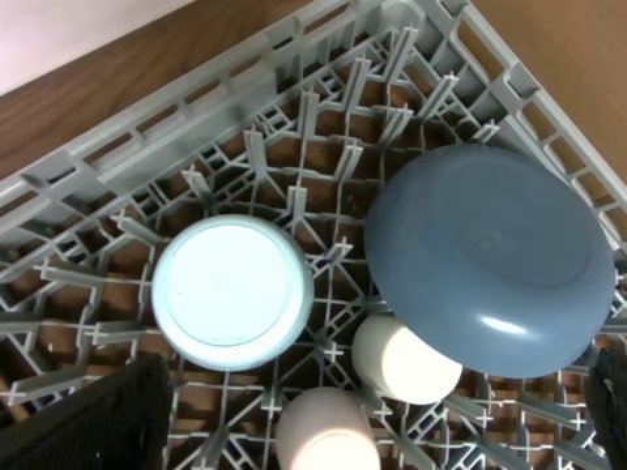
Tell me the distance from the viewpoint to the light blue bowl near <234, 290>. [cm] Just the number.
28.1

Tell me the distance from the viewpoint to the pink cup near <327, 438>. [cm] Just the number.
26.0

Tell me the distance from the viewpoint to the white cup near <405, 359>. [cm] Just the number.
28.4

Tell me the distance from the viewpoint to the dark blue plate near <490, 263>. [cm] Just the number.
27.9

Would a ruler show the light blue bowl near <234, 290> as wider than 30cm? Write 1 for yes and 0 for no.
0

